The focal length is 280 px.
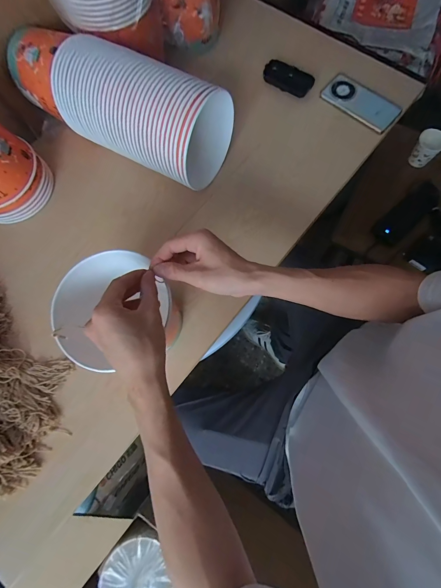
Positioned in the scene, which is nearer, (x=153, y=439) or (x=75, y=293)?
(x=153, y=439)

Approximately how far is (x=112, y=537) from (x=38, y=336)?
418 mm

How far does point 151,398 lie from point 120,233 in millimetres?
377

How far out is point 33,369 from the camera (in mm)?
510

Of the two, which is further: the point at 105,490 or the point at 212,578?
the point at 105,490

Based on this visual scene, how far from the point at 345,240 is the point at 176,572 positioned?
28.28 inches

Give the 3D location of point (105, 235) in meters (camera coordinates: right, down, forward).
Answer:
(-0.220, -0.113, 0.564)

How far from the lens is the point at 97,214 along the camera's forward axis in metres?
0.564

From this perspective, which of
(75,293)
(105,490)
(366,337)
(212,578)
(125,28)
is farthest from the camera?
(105,490)

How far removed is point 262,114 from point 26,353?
0.662 meters

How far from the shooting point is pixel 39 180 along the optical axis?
581 mm

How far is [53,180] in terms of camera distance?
0.610 meters

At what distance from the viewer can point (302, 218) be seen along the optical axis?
20.41 inches

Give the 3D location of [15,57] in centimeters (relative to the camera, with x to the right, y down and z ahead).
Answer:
(-36.1, -42.1, 53.4)

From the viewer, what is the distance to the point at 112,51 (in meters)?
0.469

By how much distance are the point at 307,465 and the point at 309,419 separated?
0.072 meters

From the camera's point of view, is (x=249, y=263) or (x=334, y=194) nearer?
(x=249, y=263)

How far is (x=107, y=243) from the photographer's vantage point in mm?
563

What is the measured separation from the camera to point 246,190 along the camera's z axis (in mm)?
539

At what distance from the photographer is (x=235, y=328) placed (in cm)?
51.7

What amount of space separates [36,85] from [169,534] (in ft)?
2.366

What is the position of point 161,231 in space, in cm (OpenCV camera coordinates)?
(-11.4, -12.4, 56.7)

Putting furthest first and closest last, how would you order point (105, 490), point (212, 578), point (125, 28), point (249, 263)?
point (105, 490) > point (125, 28) > point (249, 263) > point (212, 578)
